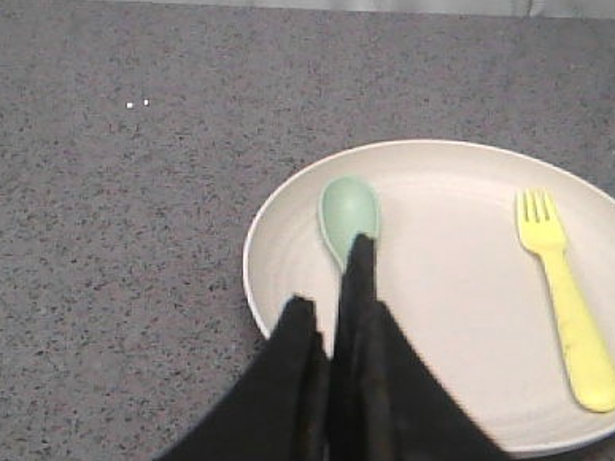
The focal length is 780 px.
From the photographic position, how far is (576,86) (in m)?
0.615

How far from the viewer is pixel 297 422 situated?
8.7 cm

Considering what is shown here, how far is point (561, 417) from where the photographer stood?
0.366 meters

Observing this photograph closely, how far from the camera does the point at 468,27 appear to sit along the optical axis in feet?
2.285

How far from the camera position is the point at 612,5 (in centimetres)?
71.1

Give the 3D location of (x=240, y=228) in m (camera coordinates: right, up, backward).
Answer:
(-0.040, 0.002, -0.468)

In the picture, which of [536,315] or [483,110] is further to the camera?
[483,110]

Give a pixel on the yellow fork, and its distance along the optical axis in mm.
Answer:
(566, 302), 407 mm

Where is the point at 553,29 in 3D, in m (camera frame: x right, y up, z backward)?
(0.227, 0.185, -0.700)

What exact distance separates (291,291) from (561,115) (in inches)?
11.23

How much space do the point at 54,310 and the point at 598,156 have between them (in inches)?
14.43

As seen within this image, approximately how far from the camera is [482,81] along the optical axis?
2.023 feet

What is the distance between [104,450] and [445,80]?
396mm

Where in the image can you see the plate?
(471, 410)

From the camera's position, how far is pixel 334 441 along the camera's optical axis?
111 mm

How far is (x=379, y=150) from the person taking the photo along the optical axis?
0.483 m

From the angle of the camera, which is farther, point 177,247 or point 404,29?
point 404,29

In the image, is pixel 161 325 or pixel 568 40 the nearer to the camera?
pixel 161 325

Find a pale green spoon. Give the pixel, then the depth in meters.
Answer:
(350, 213), 0.447 meters

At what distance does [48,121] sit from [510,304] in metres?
0.339
